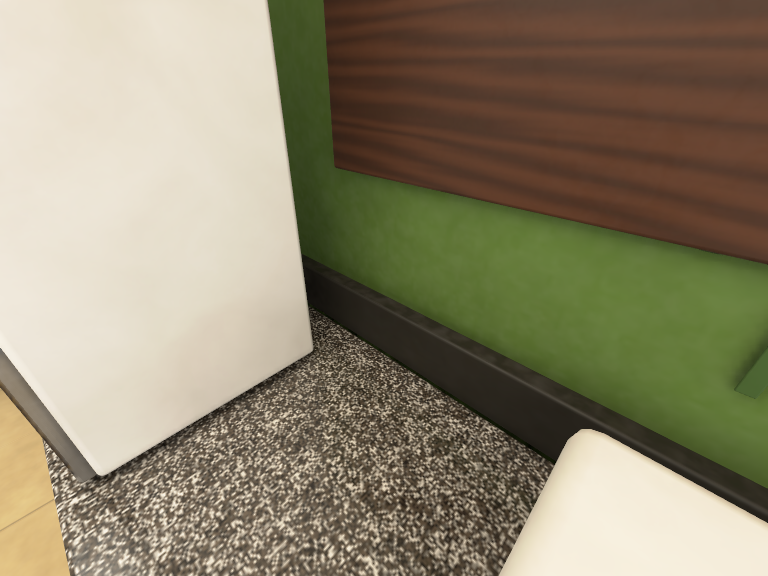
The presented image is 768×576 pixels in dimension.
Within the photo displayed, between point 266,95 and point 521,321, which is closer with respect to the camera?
point 266,95

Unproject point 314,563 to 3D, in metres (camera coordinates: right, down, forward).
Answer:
(-0.128, 0.509, 0.613)

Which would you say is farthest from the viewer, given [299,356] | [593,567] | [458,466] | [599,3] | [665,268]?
[299,356]

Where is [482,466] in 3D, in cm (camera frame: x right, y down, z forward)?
(23.0, 41.6, 77.3)

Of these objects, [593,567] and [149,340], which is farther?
[149,340]

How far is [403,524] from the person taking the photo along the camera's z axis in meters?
0.67

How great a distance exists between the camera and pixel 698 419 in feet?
2.23

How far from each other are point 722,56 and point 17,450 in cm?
300.4

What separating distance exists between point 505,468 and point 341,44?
114.2cm

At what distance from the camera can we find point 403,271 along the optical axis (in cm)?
111.8

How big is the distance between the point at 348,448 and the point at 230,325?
0.42 metres

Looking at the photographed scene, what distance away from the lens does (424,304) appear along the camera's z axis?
1107mm

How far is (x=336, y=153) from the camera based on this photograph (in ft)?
3.45

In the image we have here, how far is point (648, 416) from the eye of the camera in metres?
0.74

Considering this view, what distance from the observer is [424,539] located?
64.7 centimetres

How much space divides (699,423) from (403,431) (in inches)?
24.74

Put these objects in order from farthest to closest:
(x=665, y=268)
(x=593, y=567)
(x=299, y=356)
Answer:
(x=299, y=356), (x=665, y=268), (x=593, y=567)

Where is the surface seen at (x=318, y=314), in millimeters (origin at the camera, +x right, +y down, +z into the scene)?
(-255, 103, 1290)

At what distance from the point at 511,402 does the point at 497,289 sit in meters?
0.29

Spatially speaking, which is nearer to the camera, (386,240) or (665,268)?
(665,268)

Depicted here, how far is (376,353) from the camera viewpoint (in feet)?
3.62

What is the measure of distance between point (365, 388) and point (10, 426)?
7.665 ft

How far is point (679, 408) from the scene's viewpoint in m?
0.70
